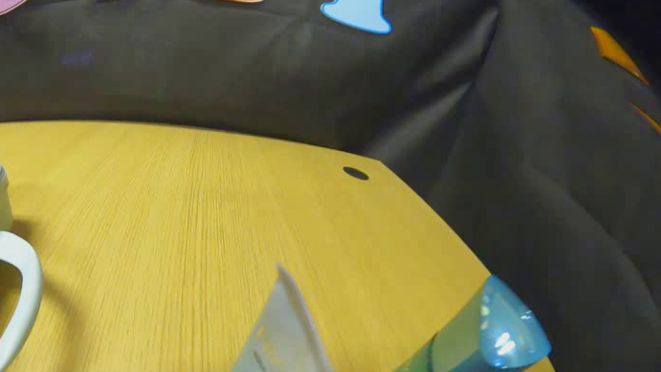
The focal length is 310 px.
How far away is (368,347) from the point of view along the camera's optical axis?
8.17 inches

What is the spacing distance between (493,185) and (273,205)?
564mm

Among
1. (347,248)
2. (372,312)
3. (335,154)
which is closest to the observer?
(372,312)

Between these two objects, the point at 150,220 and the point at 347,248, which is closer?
the point at 150,220

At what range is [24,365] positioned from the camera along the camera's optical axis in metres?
0.077

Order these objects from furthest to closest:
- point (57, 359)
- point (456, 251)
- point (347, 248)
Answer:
point (456, 251), point (347, 248), point (57, 359)

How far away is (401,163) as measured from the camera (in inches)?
26.32

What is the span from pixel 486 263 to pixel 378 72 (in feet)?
1.872

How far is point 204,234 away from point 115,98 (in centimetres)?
43.9

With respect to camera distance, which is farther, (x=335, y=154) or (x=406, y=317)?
(x=335, y=154)

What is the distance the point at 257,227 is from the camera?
30.9 centimetres

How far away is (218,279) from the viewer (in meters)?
0.219

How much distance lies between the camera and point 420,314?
27.0cm

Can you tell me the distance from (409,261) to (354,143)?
0.402 m

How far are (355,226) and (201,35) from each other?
1.558 ft

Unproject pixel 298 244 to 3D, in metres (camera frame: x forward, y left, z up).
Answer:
(0.306, 0.032, -0.067)

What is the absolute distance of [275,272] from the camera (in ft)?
0.828

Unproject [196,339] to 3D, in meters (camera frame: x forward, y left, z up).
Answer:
(0.159, 0.083, -0.112)

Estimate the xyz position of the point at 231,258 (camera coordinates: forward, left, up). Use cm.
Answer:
(24.9, 8.5, -7.2)

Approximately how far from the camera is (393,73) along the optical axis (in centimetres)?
65.0

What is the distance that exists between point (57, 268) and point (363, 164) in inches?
23.16

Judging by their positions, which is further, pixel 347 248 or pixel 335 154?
pixel 335 154

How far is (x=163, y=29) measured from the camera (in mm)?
448
